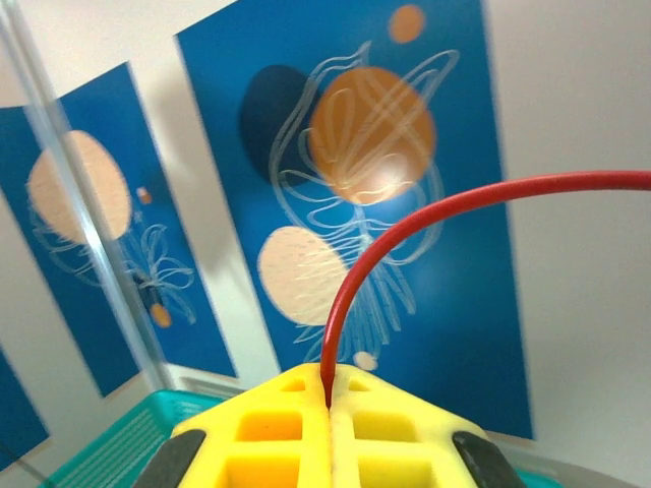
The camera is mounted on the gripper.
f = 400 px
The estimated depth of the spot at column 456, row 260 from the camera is 47.5 centimetres.
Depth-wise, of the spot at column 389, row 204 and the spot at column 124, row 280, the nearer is the spot at column 389, row 204.
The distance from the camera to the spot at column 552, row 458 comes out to 50.5 centimetres.
